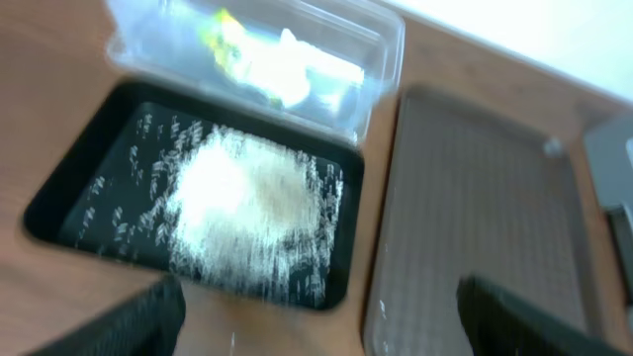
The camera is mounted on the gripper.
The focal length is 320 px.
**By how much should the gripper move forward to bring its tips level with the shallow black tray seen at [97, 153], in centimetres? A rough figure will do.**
22

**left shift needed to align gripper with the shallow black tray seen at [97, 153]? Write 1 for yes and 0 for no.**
1

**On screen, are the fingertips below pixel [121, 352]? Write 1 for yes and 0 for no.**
0

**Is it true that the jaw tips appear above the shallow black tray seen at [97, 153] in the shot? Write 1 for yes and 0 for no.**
0

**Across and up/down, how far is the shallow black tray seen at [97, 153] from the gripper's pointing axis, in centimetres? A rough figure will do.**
left by 22, down by 4

